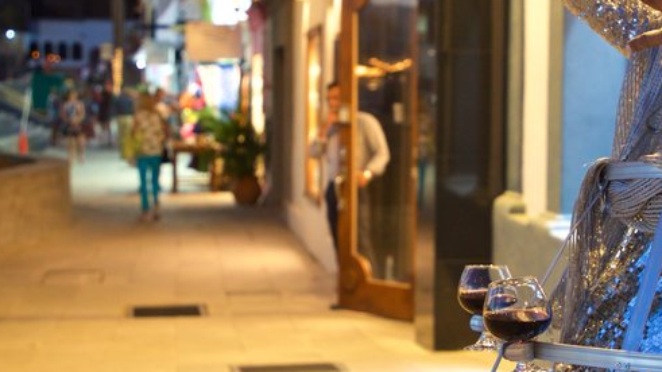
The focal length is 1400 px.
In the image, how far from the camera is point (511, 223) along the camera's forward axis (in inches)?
343

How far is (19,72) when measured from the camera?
74.5 meters

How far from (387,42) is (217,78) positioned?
903 inches

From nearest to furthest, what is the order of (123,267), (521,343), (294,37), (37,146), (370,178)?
(521,343) < (370,178) < (123,267) < (294,37) < (37,146)

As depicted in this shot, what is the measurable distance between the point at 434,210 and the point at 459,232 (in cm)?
22

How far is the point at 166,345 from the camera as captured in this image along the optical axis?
950 centimetres

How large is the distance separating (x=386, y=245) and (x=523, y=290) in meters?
8.89

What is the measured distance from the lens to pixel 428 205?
31.3ft

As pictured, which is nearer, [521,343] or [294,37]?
[521,343]

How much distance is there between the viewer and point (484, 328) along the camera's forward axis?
7.39 ft

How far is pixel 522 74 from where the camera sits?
906 centimetres

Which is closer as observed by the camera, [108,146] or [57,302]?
[57,302]

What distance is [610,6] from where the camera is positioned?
2502 millimetres

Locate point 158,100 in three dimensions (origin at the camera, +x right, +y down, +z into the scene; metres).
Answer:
(-2.74, -1.37, 22.60)

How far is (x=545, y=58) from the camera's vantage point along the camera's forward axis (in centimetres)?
855

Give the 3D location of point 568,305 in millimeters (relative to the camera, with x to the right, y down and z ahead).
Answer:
(393, 198, 2292)

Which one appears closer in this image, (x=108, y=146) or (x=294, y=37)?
(x=294, y=37)

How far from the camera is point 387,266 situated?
11.1m

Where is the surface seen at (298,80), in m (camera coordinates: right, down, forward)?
(-0.41, -1.36, 18.08)

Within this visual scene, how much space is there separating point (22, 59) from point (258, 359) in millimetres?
70557

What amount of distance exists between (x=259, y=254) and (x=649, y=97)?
13.1 meters

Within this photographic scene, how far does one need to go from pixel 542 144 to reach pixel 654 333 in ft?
21.6

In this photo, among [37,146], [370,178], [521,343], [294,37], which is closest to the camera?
[521,343]
